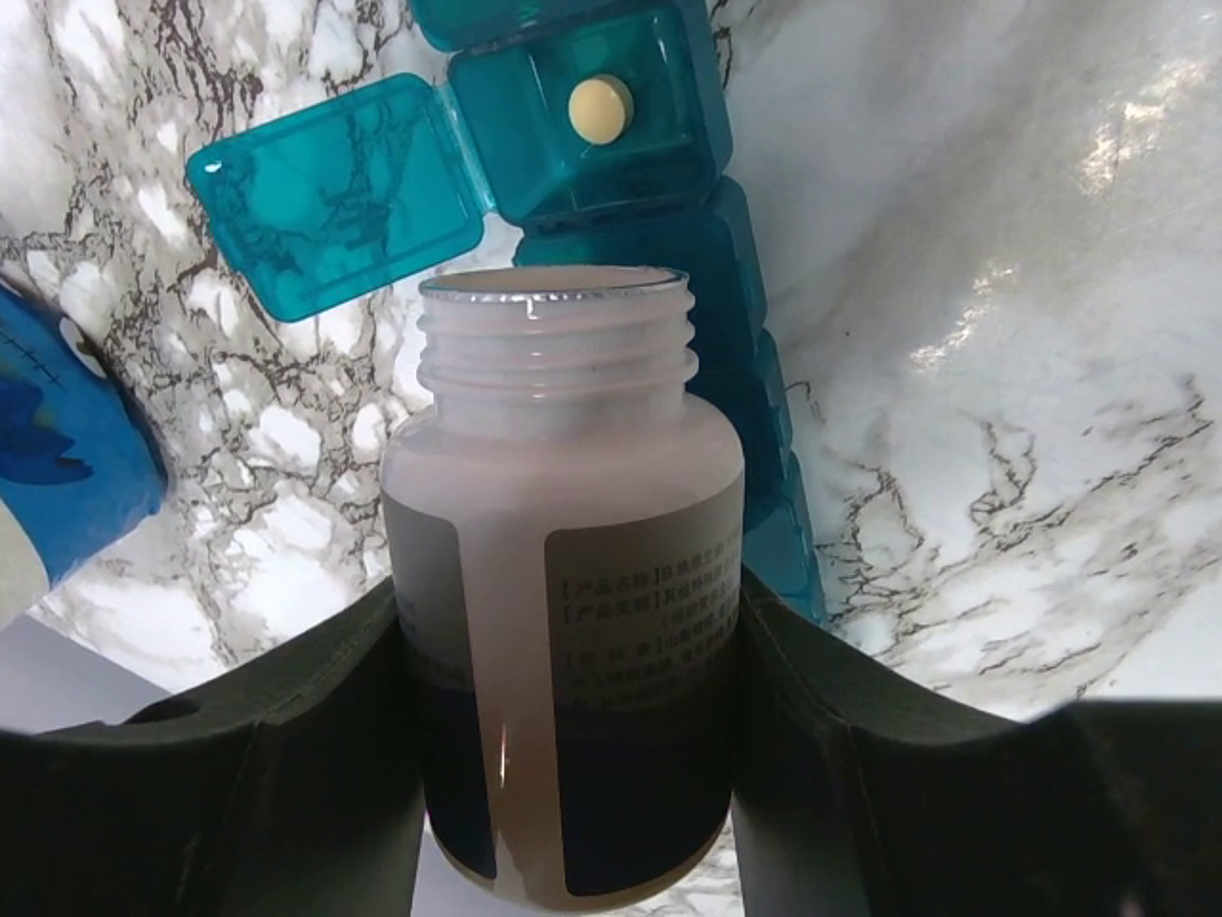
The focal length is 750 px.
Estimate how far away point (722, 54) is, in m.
0.118
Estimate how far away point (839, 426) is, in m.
0.157
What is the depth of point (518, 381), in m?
0.084
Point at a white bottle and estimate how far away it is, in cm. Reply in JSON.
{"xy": [562, 497], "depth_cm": 8.3}
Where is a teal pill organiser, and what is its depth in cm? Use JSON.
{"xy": [340, 199], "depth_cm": 11.5}
